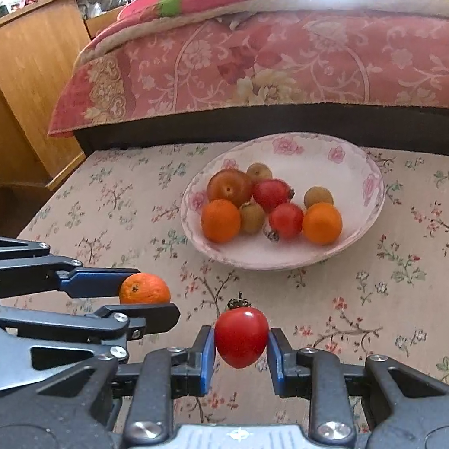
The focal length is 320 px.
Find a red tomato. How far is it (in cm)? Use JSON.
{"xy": [241, 329], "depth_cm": 13.4}
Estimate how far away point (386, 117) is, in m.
0.297
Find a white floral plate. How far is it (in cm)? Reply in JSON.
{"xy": [304, 159], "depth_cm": 32.1}
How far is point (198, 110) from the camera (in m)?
0.384
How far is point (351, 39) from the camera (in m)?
0.259
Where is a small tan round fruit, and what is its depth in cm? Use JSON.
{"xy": [316, 194], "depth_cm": 26.2}
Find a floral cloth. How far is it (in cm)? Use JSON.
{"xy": [426, 292], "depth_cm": 20.8}
